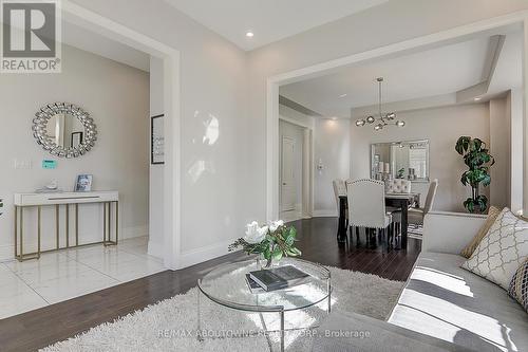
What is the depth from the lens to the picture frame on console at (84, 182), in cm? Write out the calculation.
Edges: (83, 173), (83, 191)
True span across the view ≈ 26.6 cm
Span in the image = 191 − 173 = 18 px
Focal length ≈ 280 px
Distance from the camera = focal length × true span ÷ span in the image = 280 × 26.6 ÷ 18 = 413.8 cm
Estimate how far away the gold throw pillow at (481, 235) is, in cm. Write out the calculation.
Edges: (496, 207), (465, 257)
True span across the view ≈ 44.1 cm
Span in the image = √((496 − 465)² + (257 − 207)²) = 59 px
Distance from the camera = focal length × true span ÷ span in the image = 280 × 44.1 ÷ 59 = 209.3 cm
